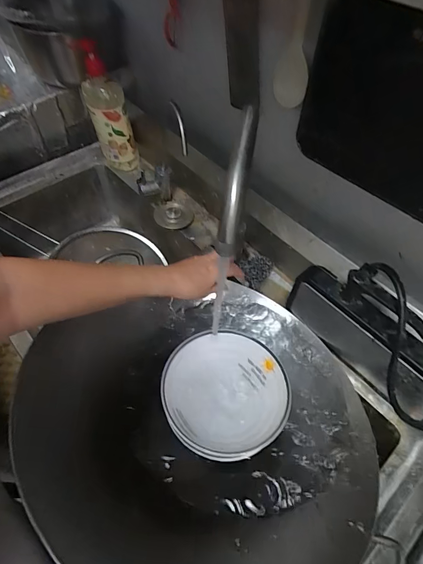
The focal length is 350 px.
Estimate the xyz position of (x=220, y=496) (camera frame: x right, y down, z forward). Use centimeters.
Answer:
(1.2, 29.7, 48.4)

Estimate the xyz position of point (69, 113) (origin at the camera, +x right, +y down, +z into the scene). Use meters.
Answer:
(-0.394, -0.467, 0.970)

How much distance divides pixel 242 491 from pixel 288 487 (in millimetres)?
65

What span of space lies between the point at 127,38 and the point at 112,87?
0.311 m

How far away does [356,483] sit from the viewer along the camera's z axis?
473 mm

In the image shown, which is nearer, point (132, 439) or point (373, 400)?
point (132, 439)

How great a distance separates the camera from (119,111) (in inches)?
31.26

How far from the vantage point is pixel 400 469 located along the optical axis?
51.7 cm

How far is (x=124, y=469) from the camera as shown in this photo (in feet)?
1.579

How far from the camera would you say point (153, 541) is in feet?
1.287

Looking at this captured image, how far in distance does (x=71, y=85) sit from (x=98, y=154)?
0.178 meters

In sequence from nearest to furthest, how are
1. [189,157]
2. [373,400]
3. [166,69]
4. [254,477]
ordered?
[254,477]
[373,400]
[189,157]
[166,69]

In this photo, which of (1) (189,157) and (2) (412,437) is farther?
(1) (189,157)

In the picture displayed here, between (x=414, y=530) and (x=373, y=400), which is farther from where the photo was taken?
(x=373, y=400)

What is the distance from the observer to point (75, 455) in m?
0.470

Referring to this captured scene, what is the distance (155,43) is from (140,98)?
255mm

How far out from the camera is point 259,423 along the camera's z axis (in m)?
0.520

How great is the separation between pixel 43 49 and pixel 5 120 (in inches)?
7.42

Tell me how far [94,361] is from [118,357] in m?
0.039

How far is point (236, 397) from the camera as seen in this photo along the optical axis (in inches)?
21.35

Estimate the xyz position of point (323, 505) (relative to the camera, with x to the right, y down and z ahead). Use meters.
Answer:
(0.150, 0.298, 0.466)

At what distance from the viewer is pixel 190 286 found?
1.655 feet

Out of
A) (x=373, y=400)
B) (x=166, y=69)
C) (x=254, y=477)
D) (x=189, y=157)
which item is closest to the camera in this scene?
(x=254, y=477)
